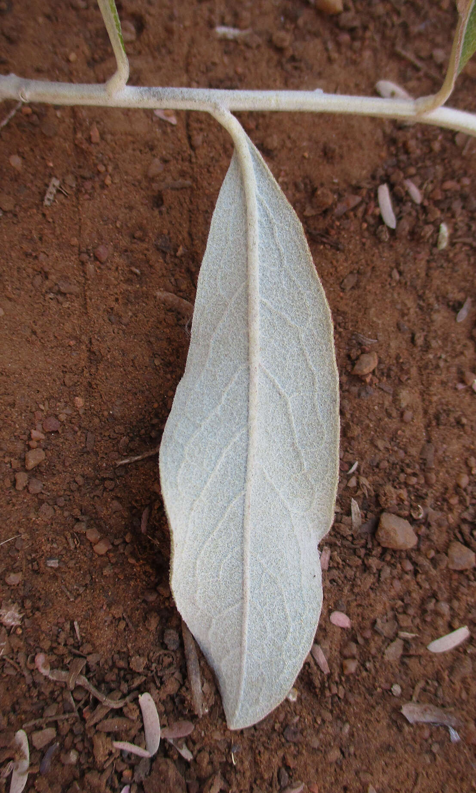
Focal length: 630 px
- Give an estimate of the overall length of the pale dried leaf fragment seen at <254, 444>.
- 0.092 m or so.
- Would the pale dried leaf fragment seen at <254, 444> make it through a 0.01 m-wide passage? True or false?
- false
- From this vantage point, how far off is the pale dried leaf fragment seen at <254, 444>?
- 0.094 m or so.
